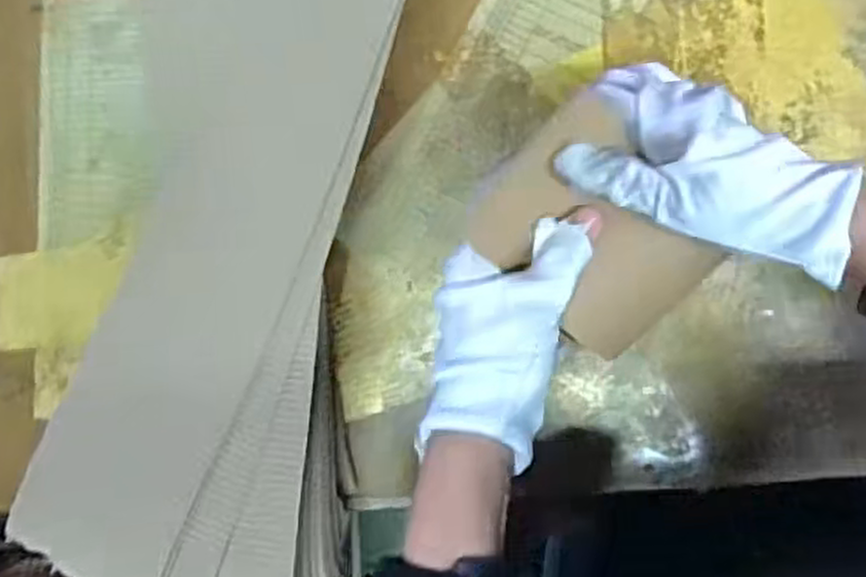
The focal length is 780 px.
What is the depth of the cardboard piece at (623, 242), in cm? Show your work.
Endpoints: (519, 149), (674, 309)
Real size ≈ 11.3 cm
Apparent size = √((674 − 519)² + (309 − 149)²) = 223 px
Distance from the camera = focal length × real size / apparent size = 780 × 11.3 / 223 = 39.5 cm
